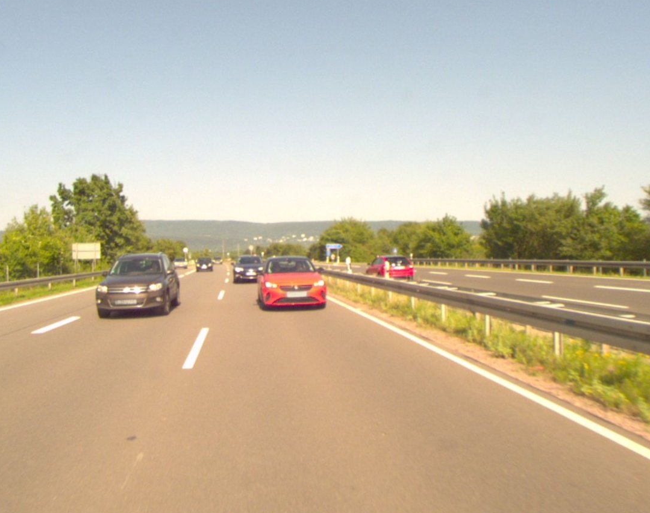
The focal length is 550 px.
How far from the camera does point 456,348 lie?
9.39m

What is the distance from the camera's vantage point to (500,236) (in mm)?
47303

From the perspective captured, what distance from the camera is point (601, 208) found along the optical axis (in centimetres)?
3748

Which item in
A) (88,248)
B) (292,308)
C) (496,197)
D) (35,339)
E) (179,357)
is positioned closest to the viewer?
(179,357)

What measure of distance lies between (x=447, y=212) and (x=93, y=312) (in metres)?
53.4

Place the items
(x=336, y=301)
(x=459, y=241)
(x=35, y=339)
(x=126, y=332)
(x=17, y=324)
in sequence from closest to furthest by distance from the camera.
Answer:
(x=35, y=339) < (x=126, y=332) < (x=17, y=324) < (x=336, y=301) < (x=459, y=241)

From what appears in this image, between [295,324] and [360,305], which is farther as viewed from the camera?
[360,305]

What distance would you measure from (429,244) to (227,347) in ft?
192

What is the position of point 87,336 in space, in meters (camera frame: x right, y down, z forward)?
(-5.06, 1.70, 11.03)

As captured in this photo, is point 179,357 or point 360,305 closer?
point 179,357

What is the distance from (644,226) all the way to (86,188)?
42.4 meters

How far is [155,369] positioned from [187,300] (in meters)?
12.1

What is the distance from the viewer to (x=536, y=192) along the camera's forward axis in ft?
139

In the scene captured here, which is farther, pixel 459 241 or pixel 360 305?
pixel 459 241

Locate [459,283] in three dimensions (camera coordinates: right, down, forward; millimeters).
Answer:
(6382, 1364, 28106)

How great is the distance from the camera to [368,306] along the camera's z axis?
15330 millimetres

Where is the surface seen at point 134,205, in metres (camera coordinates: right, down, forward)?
(-18.37, -4.79, 50.17)

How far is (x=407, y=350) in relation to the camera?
30.3ft

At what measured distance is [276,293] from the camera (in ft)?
52.3

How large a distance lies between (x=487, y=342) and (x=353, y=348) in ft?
7.06

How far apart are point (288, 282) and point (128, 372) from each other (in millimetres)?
8749

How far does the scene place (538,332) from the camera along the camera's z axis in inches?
287

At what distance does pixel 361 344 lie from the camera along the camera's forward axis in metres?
9.85
